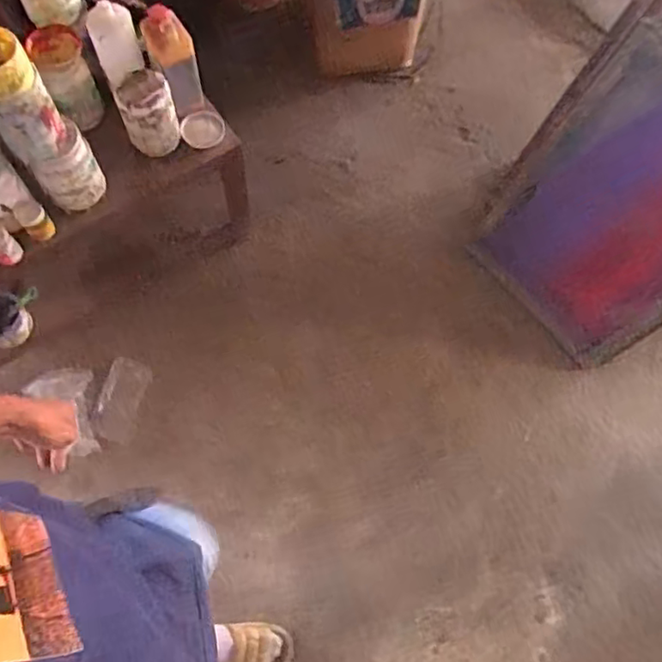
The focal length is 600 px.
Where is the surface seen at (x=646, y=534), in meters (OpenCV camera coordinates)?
(0.754, 0.490, 1.431)

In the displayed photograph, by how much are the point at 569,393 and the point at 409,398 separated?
404 mm

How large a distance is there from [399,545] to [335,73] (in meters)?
1.343

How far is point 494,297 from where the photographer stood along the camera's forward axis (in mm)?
1598

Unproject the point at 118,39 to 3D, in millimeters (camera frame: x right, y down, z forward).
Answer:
(-410, -558, 1156)

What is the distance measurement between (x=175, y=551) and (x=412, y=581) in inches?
36.12

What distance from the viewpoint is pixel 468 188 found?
173.8 cm

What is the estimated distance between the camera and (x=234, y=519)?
1.339 metres

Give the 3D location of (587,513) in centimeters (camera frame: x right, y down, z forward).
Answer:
(61.7, 44.3, 143.5)

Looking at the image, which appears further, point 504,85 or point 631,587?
point 504,85

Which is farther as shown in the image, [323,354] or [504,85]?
[504,85]

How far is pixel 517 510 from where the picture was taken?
1.405 metres

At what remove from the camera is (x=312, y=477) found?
1.394m

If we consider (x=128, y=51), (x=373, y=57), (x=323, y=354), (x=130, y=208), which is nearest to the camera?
(x=128, y=51)

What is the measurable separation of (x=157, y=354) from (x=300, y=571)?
24.13 inches

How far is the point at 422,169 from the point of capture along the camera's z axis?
1.785 metres

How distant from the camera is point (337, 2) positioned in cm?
162.8

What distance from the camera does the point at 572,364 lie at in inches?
60.25

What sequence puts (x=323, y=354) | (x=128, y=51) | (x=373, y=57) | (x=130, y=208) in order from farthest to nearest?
(x=373, y=57) → (x=323, y=354) → (x=130, y=208) → (x=128, y=51)

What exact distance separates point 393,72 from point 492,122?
34.4 centimetres

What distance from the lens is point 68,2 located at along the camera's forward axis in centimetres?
116.2

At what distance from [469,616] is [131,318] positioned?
1.039 m

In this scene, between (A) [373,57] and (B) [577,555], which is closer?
(B) [577,555]
